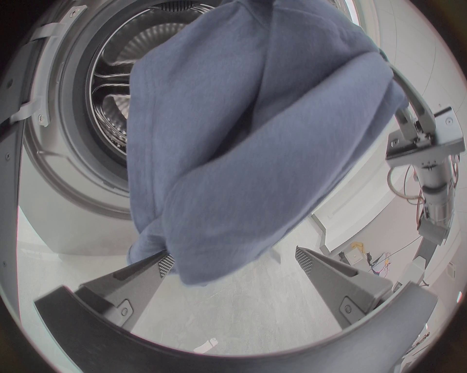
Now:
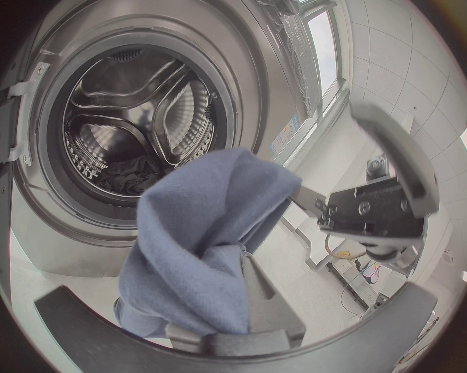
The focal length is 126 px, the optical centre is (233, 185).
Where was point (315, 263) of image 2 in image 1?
[329, 250]
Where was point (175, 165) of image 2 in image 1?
hidden
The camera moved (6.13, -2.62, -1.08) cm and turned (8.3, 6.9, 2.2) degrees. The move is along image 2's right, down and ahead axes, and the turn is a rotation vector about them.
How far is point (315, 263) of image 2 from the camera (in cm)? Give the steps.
In image 1: (329, 250)
Lens distortion: too large to triangulate
Depth ~ 134.8 cm
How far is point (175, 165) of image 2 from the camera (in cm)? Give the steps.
In image 1: hidden, so can't triangulate
Depth ~ 51.0 cm
